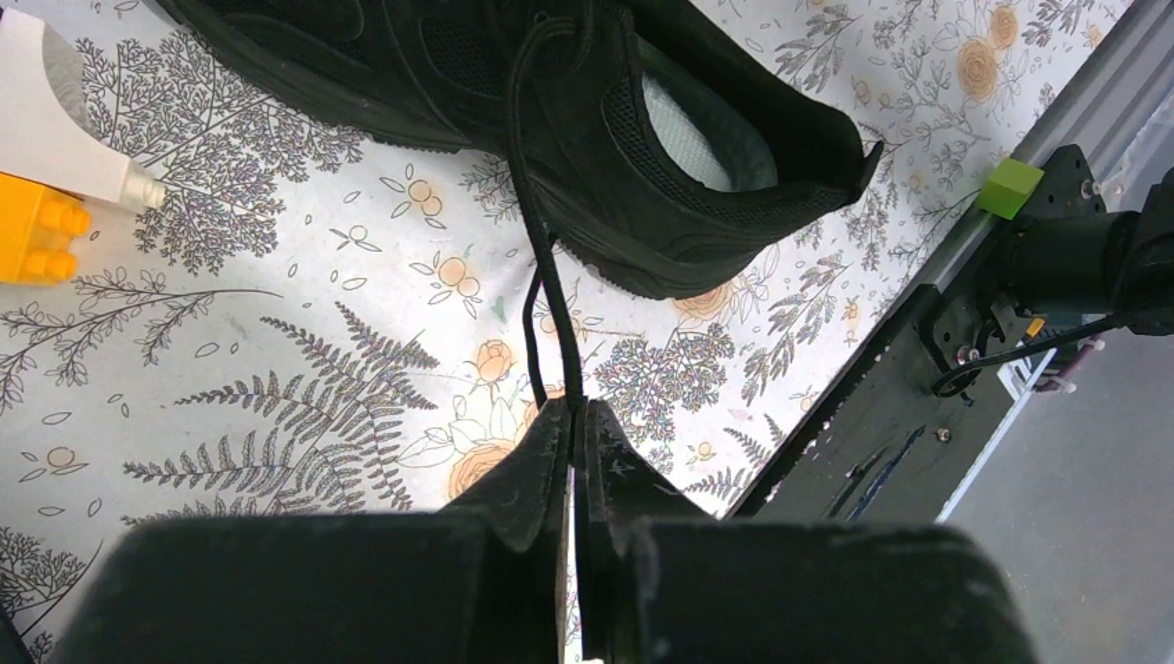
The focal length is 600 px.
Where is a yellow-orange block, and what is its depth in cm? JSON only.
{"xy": [42, 215], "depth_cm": 18.3}
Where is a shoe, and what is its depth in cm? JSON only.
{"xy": [622, 155], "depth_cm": 20.4}
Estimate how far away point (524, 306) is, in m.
0.277
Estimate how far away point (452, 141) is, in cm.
24.4
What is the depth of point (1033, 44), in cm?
41.5
